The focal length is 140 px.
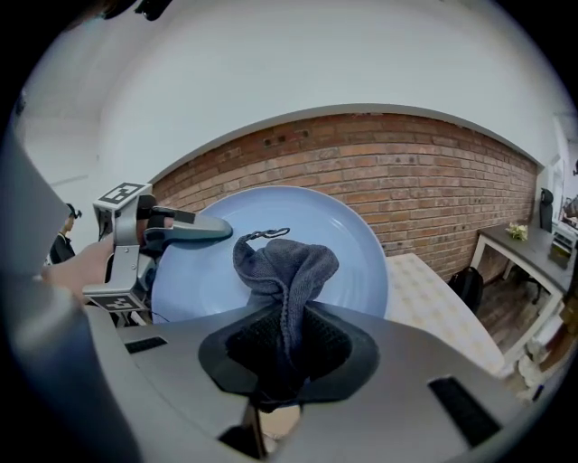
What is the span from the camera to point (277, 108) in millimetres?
478

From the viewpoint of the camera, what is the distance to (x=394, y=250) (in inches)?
29.27

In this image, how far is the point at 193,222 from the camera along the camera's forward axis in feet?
0.502

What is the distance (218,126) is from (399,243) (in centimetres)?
123.0

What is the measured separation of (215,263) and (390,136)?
35.87 inches

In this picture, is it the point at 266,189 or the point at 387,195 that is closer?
the point at 266,189

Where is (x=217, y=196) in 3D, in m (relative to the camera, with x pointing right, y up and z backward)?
(-0.475, 0.221, -0.818)

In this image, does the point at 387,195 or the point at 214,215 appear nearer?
the point at 214,215

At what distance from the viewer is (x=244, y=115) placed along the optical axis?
507 millimetres

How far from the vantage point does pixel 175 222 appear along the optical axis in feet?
0.444

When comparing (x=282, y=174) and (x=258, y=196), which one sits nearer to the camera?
(x=258, y=196)

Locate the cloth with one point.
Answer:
(284,270)

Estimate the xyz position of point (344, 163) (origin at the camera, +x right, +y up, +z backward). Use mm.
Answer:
(283, 348, -636)

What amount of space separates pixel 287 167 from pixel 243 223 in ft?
1.928

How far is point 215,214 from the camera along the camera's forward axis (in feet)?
0.675

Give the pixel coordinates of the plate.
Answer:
(357,257)

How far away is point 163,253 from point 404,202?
38.50 inches

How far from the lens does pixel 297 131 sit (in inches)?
24.34

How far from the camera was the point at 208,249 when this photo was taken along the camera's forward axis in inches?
6.93
